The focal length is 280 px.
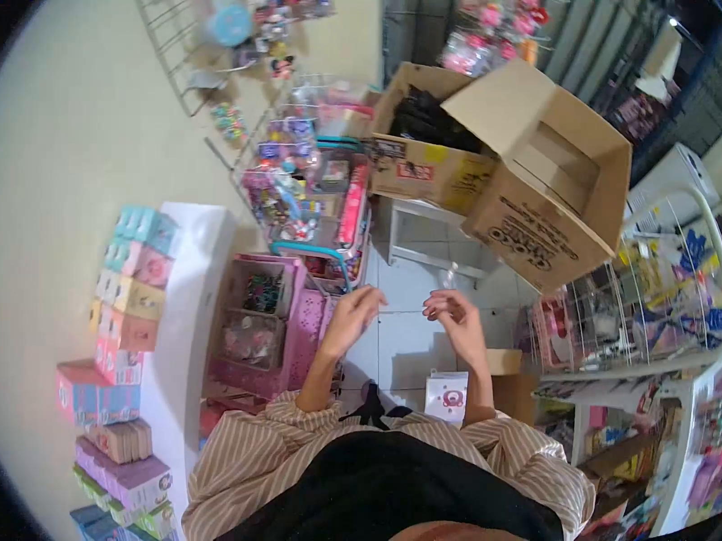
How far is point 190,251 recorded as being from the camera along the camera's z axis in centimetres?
35.4

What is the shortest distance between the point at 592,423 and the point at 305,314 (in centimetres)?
105.0

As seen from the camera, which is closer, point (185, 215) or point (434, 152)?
point (185, 215)

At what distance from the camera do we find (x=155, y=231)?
11.54 inches

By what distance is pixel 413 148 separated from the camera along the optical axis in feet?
1.970

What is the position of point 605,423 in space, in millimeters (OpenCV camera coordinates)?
(794, 522, 536)

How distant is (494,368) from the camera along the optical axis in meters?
0.934

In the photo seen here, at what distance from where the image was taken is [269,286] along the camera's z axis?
22.87 inches

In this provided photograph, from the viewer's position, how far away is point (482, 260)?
1.448m

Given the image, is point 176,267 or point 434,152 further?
point 434,152

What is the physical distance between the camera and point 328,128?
0.914 m

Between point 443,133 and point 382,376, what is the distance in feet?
3.609

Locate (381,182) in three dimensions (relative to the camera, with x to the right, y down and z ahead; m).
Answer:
(0.057, -0.250, 0.763)

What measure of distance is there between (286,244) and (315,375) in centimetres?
52.5

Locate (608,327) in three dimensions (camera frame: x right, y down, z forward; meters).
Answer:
(0.798, 0.194, 0.619)

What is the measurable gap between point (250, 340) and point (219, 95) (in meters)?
0.479

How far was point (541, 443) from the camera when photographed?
23.4 cm

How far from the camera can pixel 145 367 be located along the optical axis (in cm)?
30.4

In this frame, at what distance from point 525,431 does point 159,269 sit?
0.542 m

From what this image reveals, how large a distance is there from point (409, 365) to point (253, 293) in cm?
99.9
